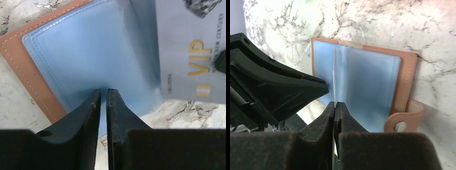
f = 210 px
Operator: Sideways, where's the brown card holder at pixel (x=86, y=44) compared to the fingertips?
Robot: About 10 millimeters left, I think.
Operator: how much further forward from fingertips to the brown card holder at pixel (x=86, y=44)
Robot: It's 15 millimeters.
Operator: How far to the side of the end effector does the silver-grey VIP credit card at pixel (x=207, y=34) lie?
Robot: 58 millimeters right, roughly.
